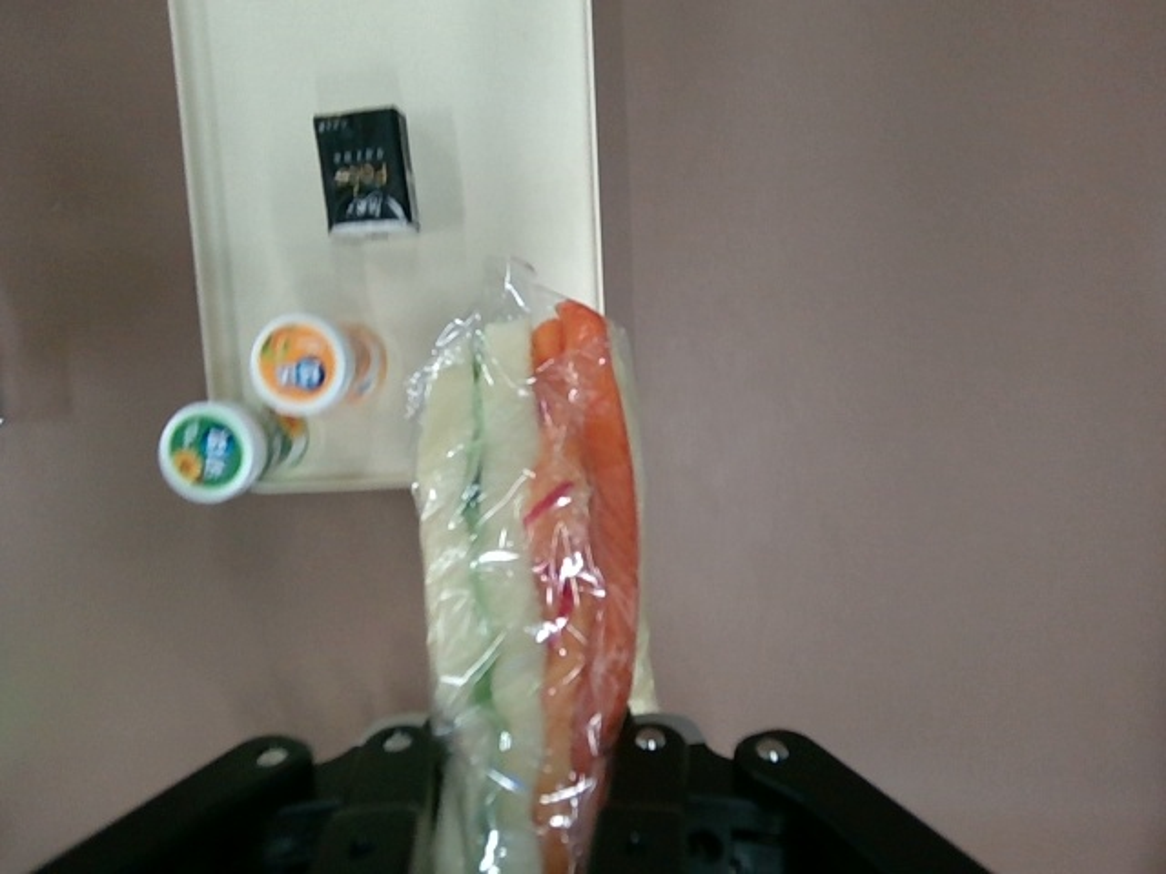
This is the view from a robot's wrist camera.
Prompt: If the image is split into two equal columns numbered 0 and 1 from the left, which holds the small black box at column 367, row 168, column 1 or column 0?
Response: column 0

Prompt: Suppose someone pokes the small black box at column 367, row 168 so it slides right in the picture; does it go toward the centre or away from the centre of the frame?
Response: toward the centre

